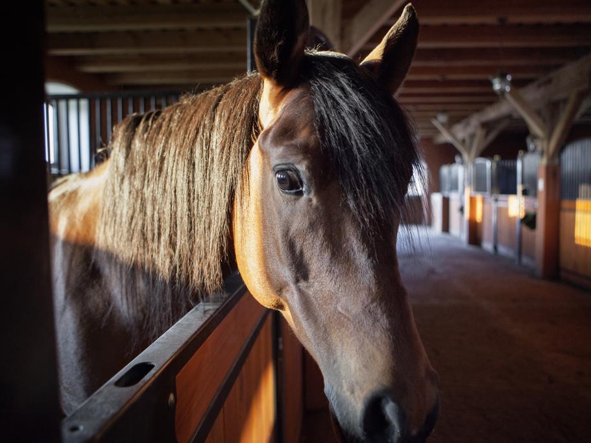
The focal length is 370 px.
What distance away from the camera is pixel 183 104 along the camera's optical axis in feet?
4.94

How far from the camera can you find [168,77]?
757cm

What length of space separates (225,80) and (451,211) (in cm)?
934

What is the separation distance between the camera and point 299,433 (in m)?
2.51

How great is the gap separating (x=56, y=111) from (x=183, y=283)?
2809 millimetres

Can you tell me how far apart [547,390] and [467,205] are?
27.7 feet

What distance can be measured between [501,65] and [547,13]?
2009mm

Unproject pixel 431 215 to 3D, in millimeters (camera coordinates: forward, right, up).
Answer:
(1434, 536, 23)

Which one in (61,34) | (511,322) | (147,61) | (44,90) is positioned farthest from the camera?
(147,61)

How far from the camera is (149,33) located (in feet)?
18.1

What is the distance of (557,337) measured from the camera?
4102 millimetres

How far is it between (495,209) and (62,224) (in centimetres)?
965

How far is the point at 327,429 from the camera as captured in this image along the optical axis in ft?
8.69

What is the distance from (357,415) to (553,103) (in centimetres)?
805

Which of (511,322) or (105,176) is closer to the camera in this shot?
(105,176)

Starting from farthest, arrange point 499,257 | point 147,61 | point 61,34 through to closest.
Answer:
1. point 499,257
2. point 147,61
3. point 61,34

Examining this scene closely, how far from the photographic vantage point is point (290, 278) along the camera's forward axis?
97 cm

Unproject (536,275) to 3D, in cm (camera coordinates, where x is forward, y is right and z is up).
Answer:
(683, 454, -101)

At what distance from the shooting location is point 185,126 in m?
1.35

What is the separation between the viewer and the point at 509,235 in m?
8.59

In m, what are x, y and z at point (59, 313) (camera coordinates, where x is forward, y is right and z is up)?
(1.58, -0.99, -0.39)

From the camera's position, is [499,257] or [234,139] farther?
[499,257]

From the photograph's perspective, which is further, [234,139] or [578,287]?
[578,287]
